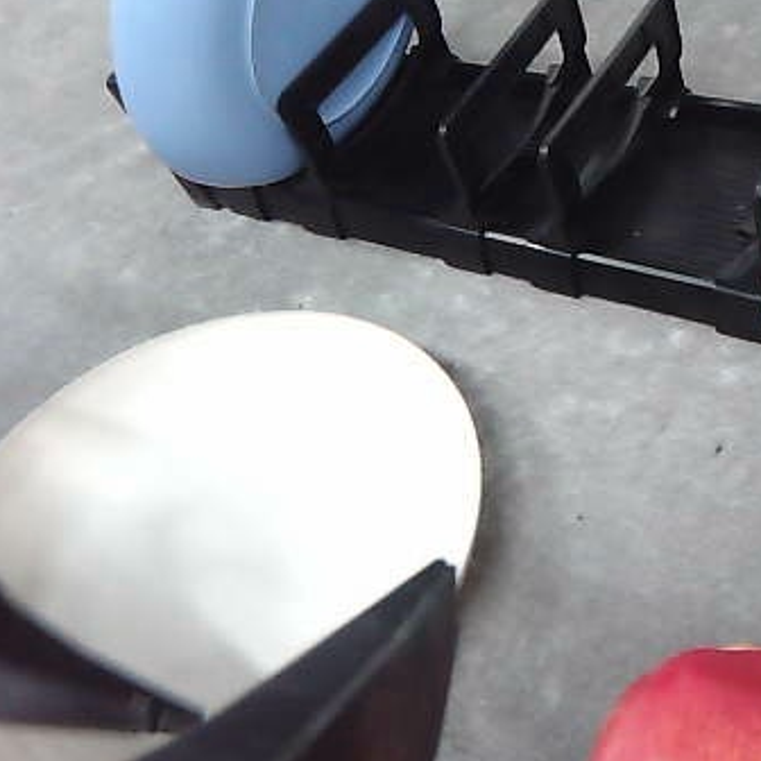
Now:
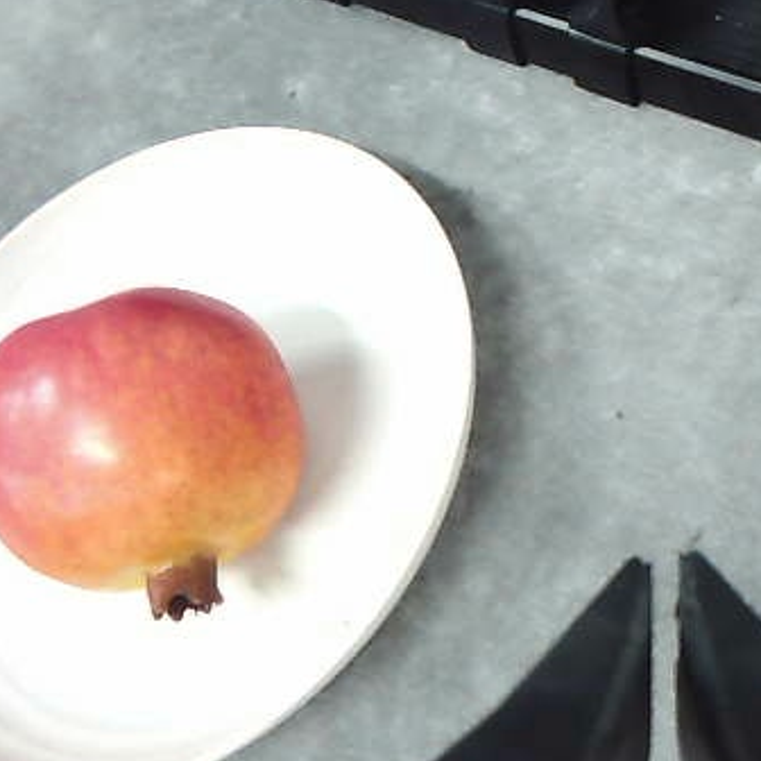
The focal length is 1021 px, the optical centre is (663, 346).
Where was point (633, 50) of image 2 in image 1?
[576, 256]
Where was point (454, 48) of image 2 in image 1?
[433, 265]
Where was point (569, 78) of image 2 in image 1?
[526, 280]
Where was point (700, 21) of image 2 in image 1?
[622, 237]
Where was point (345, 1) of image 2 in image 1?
[342, 235]
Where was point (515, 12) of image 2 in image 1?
[484, 234]
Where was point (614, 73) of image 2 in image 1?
[562, 275]
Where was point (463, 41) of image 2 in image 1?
[440, 260]
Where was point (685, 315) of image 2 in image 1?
[625, 442]
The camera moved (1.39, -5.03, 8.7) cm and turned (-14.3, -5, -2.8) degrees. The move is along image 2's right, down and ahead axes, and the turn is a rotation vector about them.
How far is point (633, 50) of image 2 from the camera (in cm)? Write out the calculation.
In image 1: (576, 256)
Lens distortion: small
Corrected for the turn = (576, 256) rotated by (14.3, 5, 2.8) degrees = (675, -14)
Parallax in y = -14 - 50 = -64 px
Pixels from centre = -14 - 346 = -360 px
Depth = (focal length × move down - pixels from centre × move ahead) / parallax = (1021 × (-5.03) - (-360) × 8.7) / (-64) = (-5135.63 - (-3132)) / (-64) = -2003.63 / (-64) = 31.3 cm
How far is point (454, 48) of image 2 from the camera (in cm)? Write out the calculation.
In image 1: (433, 265)
Lens distortion: small
Corrected for the turn = (433, 265) rotated by (14.3, 5, 2.8) degrees = (526, -9)
Parallax in x = 526 - 454 = 72 px
Pixels from centre = 526 - 663 = -137 px
Depth = (focal length × move right - pixels from centre × move ahead) / parallax = (1021 × 1.39 - (-137) × 8.7) / 72 = (1419.19 - (-1191.9)) / 72 = 2611.09 / 72 = 36.3 cm
